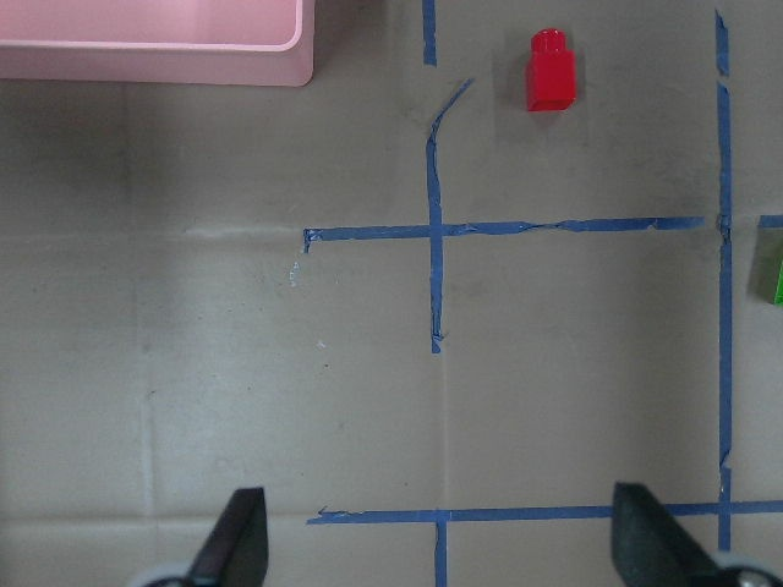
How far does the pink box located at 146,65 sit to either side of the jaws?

19.2 centimetres to the left or so.

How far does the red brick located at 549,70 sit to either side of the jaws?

10.6 centimetres to the right or so.

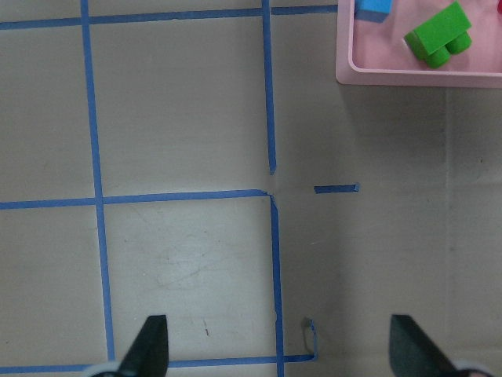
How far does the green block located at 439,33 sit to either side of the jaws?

21.8 centimetres to the right or so.

